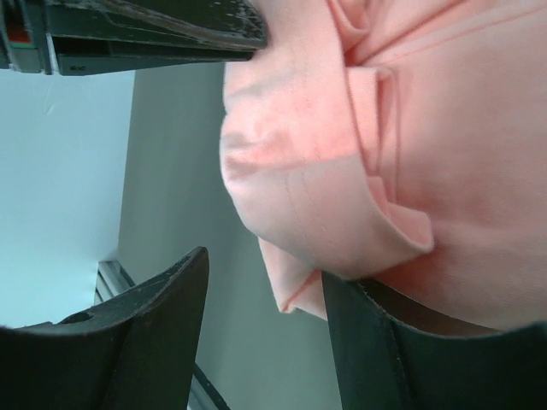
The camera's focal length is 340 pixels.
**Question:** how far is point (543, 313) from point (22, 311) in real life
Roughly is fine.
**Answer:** 57 cm.

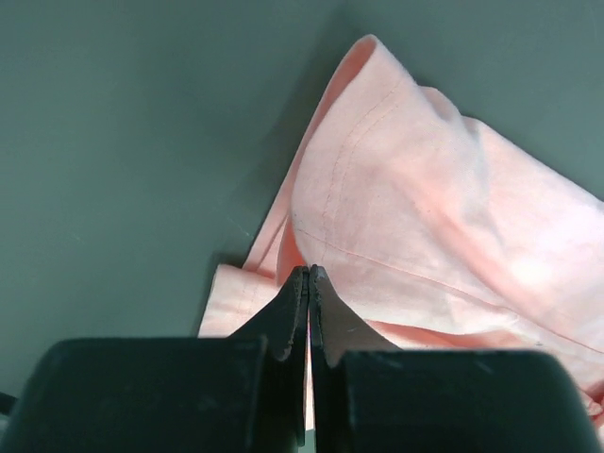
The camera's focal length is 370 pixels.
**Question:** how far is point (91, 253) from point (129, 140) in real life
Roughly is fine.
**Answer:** 6 cm.

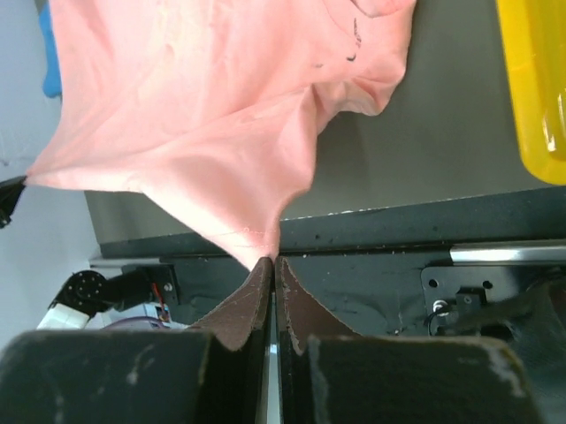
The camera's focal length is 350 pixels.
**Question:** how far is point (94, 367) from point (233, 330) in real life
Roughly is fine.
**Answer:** 4 cm.

